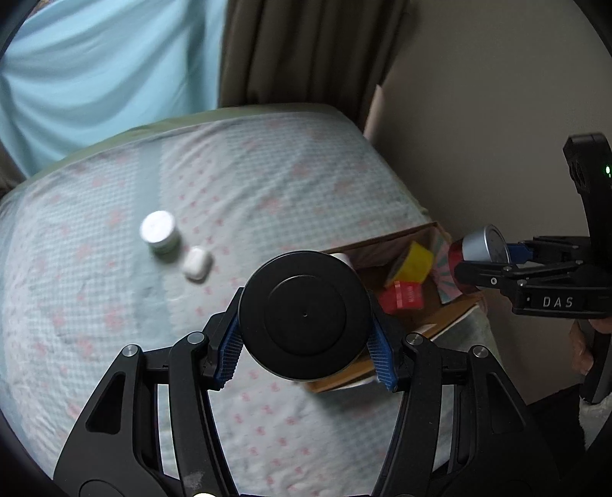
Depth comparison between pixel (175, 56) and the black-lidded jar at (305, 315): which is farther? Pixel (175, 56) lies farther out.
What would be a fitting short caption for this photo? Two grippers handling containers over a bed
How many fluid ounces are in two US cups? 16 fluid ounces
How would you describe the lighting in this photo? The lighting is dim and rather flat, with the corners of the picture falling into darkness.
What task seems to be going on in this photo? Two grippers seem to be moving small containers into or out of an open box on a bed.
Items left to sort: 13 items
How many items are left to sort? There are 13 items left to sort.
Length of the straight line joining pixel (227, 70) and pixel (265, 99)? approx 181 mm
From the camera's point of view, is pixel (227, 70) or pixel (406, 307) farther away? That would be pixel (227, 70).
